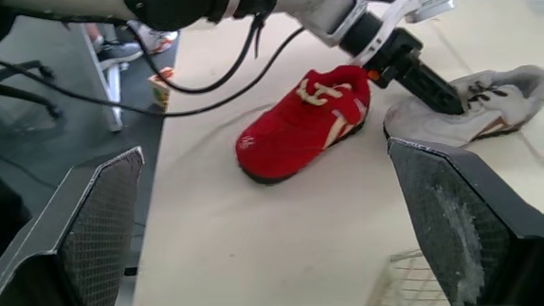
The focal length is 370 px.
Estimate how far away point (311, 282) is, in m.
0.289
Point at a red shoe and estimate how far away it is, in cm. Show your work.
Position in the image: (307, 122)
Endpoints: (282, 97), (327, 146)
Size in the image = √((327 − 282)² + (146 − 97)²) = 67 px
True size ≈ 7.0 cm
Depth = focal length × true size / size in the image = 370 × 7.0 / 67 = 38.7 cm
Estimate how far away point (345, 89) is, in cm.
36.1
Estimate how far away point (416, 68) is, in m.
0.358
